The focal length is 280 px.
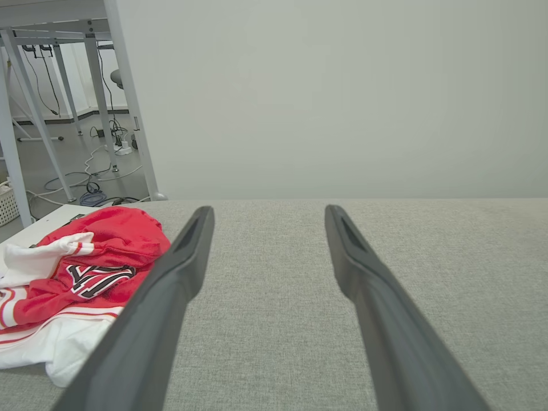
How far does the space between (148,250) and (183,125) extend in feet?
1.505

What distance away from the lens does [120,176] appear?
150.6 cm

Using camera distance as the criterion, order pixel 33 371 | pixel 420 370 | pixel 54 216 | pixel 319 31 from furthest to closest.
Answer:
pixel 54 216, pixel 319 31, pixel 33 371, pixel 420 370

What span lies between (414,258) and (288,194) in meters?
0.431

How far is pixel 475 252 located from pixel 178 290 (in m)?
0.387

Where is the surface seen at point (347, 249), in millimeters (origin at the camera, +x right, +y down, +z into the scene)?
(22, 13, 85)

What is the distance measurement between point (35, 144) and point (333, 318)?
2.697m

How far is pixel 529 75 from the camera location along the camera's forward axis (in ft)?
1.879

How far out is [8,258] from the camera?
0.285 m

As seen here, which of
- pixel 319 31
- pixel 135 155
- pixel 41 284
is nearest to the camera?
pixel 41 284

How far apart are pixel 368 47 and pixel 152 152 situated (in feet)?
1.828

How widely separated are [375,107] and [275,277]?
48.3 cm

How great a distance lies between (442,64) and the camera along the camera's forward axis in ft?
1.869

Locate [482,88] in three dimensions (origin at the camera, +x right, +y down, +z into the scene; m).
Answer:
(0.441, -0.248, 0.591)

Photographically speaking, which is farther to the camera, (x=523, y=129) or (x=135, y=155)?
(x=135, y=155)

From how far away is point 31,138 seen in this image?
209.6 cm

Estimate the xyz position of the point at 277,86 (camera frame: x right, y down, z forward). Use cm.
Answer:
(0.8, -26.3, 60.3)

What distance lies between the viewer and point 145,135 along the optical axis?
2.215 ft

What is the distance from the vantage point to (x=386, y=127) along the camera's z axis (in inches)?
25.28

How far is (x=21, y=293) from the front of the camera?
10.59 inches

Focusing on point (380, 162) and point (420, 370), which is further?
point (380, 162)

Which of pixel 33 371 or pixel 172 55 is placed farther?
pixel 172 55

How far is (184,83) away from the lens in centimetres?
60.7
